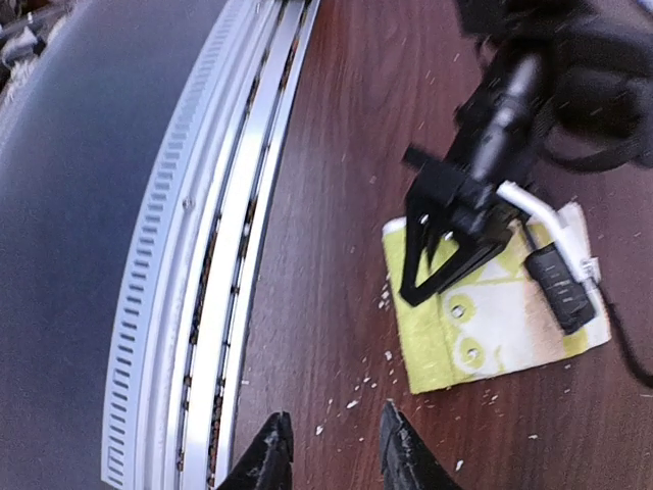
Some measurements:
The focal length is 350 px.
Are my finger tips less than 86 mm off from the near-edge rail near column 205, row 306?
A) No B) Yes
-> A)
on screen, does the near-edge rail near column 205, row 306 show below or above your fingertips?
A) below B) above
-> B)
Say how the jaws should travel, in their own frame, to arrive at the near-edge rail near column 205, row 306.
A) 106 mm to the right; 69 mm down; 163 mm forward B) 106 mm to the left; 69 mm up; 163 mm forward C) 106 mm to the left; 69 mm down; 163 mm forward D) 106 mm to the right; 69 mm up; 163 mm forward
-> C)
